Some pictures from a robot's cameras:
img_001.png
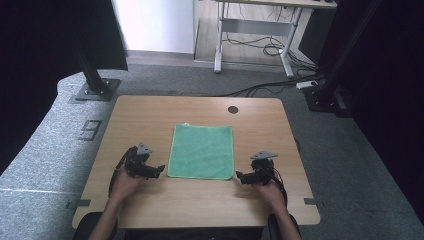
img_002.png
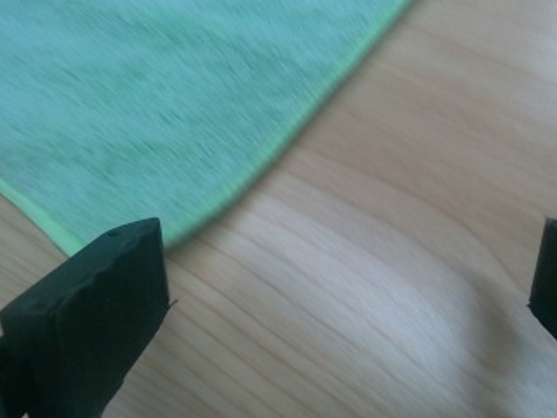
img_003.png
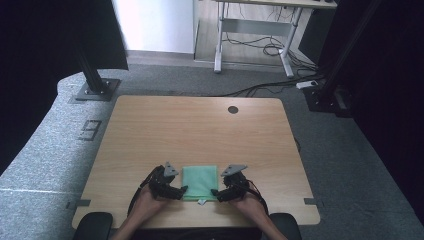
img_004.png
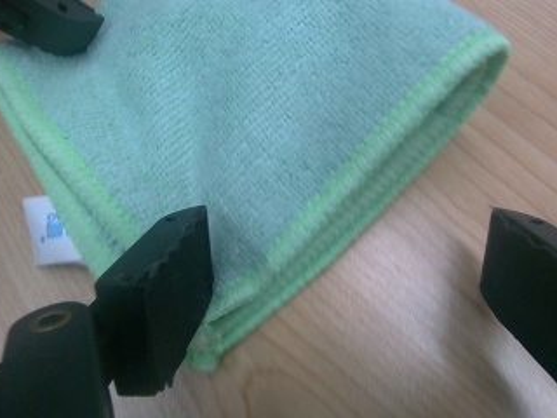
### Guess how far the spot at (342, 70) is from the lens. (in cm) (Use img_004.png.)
9.0 cm

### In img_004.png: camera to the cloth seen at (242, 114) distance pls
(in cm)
10.2 cm

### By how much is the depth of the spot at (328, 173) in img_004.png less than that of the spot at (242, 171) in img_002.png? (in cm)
4.5 cm

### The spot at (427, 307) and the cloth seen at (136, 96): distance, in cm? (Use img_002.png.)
13.4 cm

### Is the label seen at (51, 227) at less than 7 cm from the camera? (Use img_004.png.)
no

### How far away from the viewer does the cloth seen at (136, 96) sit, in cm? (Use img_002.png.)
15.7 cm

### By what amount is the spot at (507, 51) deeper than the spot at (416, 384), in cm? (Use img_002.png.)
4.8 cm

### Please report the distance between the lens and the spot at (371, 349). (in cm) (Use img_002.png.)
10.3 cm

